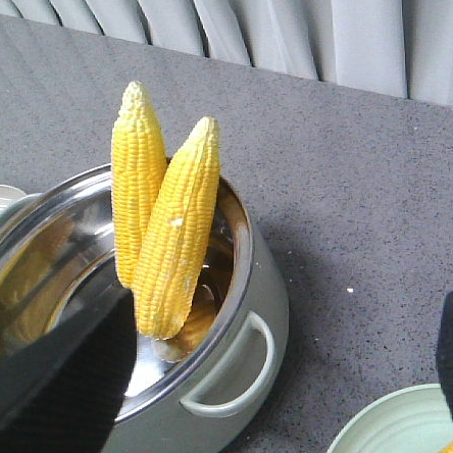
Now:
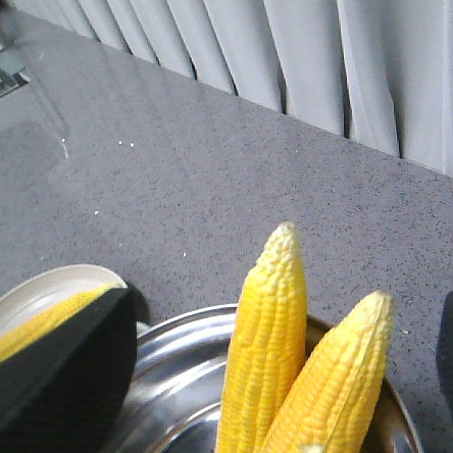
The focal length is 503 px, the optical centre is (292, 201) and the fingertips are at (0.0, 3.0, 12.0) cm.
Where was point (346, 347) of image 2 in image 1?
[189, 153]
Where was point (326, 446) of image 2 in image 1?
[185, 217]
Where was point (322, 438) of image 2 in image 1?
[181, 212]
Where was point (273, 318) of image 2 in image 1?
[137, 148]
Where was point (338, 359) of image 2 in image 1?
[184, 162]
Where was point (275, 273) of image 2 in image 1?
[133, 116]
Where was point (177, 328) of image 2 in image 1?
[73, 185]
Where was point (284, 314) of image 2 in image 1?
[144, 144]
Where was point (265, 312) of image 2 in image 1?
[131, 144]
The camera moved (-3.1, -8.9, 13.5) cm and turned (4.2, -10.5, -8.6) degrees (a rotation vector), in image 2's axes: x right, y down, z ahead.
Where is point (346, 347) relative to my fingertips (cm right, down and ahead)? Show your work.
In image 1: (189, 153)
Lens distortion: small
Corrected for the turn = (189, 153) rotated by (-4.2, 10.5, 8.6) degrees = (288, 183)
Parallax in y = 183 - 347 = -164 px
Pixels from centre = 183 - 201 = -18 px
Depth = (focal length * move down - pixels from centre * move ahead) / parallax = (503 * (-8.9) - (-18) * 13.5) / (-164) = (-4476.7 - (-243)) / (-164) = -4233.7 / (-164) = 25.8 cm
Right of the camera = (x - centre x) * depth / focal length = (346 - 292) * 25.8 / 503 = 2.8 cm
Down from the camera = (y - centre y) * depth / focal length = (347 - 201) * 25.8 / 503 = 7.5 cm
From the fingertips = (right, down, depth) - fingertips = (2.8, 7.5, 25.8) - (0.0, 3.0, 12.0) = (2.8, 4.5, 13.8) cm
Would closing now pinch that exact spot? no
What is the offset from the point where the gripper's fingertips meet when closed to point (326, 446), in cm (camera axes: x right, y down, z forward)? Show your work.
In image 1: (185, 217)
Lens distortion: small
Corrected for the turn = (185, 217) rotated by (-4.2, 10.5, 8.6) degrees = (274, 244)
Parallax in y = 244 - 446 = -202 px
Pixels from centre = 244 - 201 = 43 px
Depth = (focal length * move down - pixels from centre * move ahead) / parallax = (503 * (-8.9) - 43 * 13.5) / (-202) = (-4476.7 - 580.5) / (-202) = -5057.2 / (-202) = 25.0 cm
Right of the camera = (x - centre x) * depth / focal length = (326 - 292) * 25.0 / 503 = 1.7 cm
Down from the camera = (y - centre y) * depth / focal length = (446 - 201) * 25.0 / 503 = 12.2 cm
From the fingertips = (right, down, depth) - fingertips = (1.7, 12.2, 25.0) - (0.0, 3.0, 12.0) = (1.7, 9.2, 13.0) cm
Would closing now pinch that exact spot? no
